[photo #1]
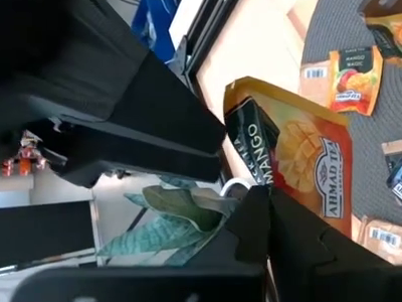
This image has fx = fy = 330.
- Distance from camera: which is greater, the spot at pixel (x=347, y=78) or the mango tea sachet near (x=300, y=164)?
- The spot at pixel (x=347, y=78).
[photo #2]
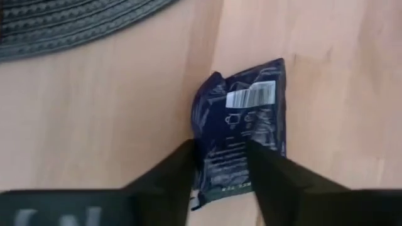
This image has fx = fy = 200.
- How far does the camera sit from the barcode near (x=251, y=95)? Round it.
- About 10 centimeters.
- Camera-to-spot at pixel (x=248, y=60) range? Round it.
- About 11 centimeters.
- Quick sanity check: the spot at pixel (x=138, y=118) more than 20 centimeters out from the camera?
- Nope.
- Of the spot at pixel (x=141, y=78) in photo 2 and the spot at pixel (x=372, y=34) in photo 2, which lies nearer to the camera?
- The spot at pixel (x=141, y=78) in photo 2.
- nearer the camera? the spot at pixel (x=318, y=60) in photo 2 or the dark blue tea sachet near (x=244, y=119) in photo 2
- The dark blue tea sachet near (x=244, y=119) in photo 2.
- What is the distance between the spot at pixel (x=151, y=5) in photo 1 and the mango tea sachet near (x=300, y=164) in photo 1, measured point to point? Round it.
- About 264 centimeters.
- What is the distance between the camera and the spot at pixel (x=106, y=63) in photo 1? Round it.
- About 11 centimeters.
